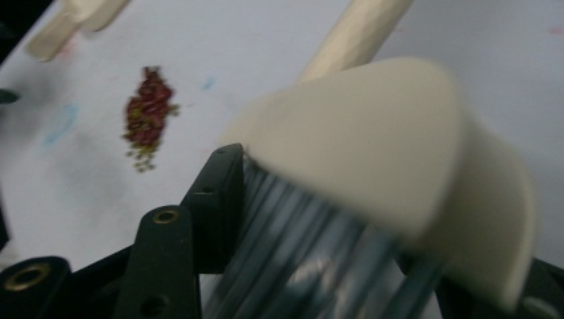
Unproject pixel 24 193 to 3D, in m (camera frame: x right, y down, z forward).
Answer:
(-0.266, 0.035, 0.297)

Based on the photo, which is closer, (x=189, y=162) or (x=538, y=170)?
(x=538, y=170)

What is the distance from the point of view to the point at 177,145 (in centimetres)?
21.9

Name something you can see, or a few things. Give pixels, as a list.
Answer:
- bristles [306, 246]

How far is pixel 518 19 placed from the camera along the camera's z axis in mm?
143

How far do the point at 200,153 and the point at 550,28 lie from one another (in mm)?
205

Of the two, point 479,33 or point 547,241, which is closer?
point 547,241

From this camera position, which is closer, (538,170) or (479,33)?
(538,170)

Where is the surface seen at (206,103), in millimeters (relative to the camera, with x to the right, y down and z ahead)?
(-57, -43, 222)

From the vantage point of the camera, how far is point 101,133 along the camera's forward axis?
0.894 feet

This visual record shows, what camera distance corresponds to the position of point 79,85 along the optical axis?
1.087ft

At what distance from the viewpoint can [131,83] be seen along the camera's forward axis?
0.282 m

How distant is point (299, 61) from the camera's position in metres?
0.196

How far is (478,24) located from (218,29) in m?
0.191

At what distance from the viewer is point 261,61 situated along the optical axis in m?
0.212

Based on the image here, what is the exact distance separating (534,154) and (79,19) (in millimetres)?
479

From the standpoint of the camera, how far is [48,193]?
0.277 m

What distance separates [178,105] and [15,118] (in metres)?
0.303
